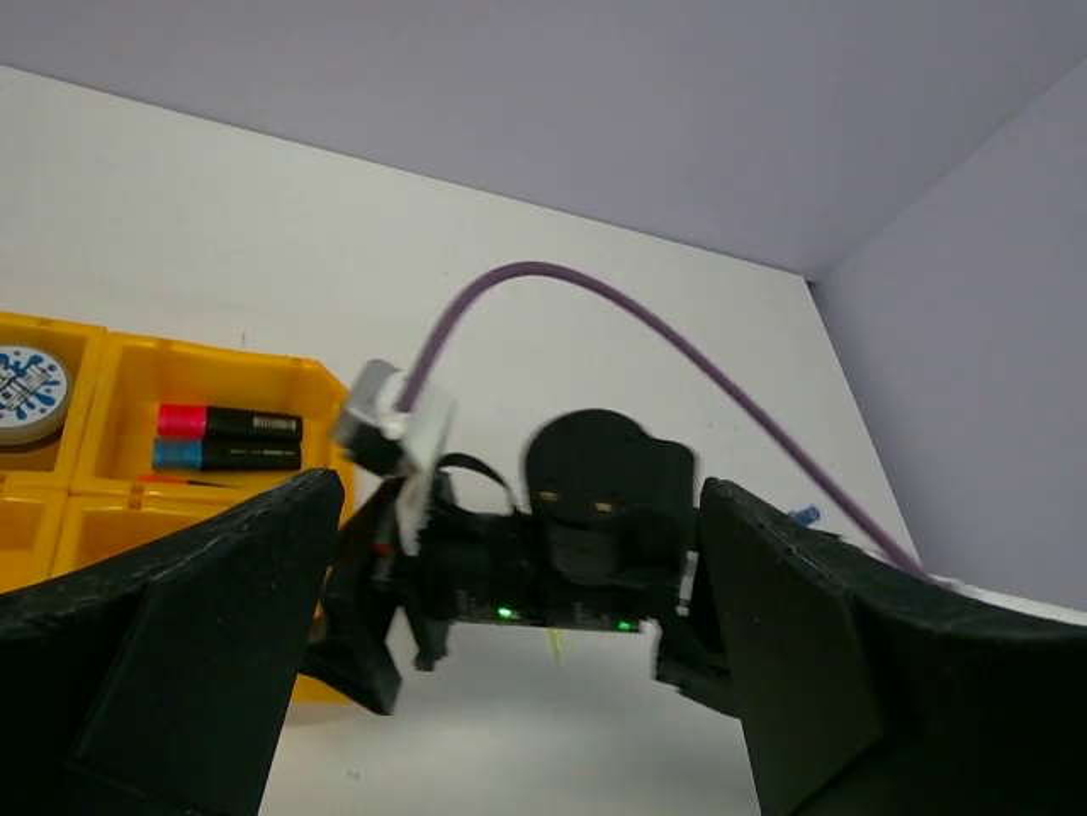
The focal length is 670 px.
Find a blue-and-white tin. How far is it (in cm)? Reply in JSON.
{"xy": [26, 391], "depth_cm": 41.2}
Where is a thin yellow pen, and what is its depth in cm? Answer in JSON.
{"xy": [554, 645], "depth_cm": 56.5}
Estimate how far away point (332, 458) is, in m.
0.512
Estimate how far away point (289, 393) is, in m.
0.523
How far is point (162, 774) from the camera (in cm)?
8.4
